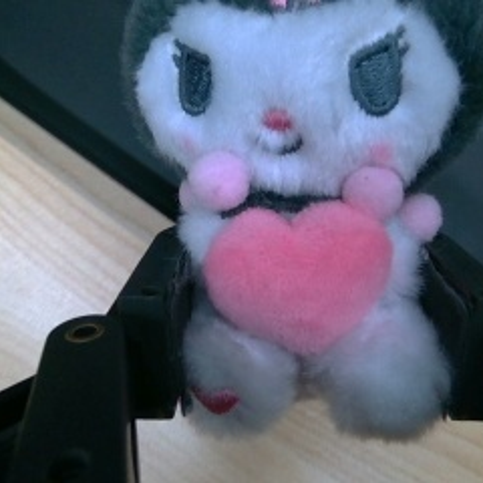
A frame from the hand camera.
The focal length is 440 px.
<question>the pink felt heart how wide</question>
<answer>Approximately 2.3 cm</answer>
